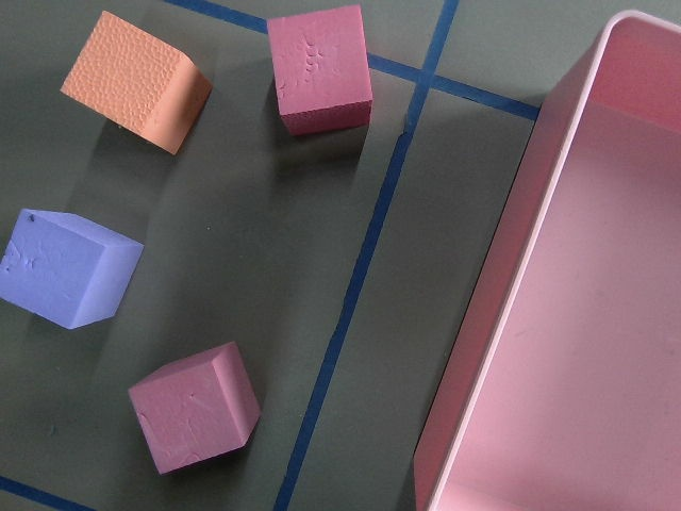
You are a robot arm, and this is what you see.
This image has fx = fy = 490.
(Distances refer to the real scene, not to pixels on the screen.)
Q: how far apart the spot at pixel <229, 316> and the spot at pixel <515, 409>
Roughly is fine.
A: Approximately 22 centimetres.
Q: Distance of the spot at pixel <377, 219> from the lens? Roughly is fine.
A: Approximately 37 centimetres.
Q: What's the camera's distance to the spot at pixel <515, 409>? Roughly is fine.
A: Approximately 36 centimetres.
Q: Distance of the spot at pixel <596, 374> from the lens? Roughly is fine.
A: Approximately 36 centimetres.
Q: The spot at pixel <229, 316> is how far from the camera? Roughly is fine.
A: Approximately 37 centimetres.
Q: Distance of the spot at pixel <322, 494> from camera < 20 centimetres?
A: No.
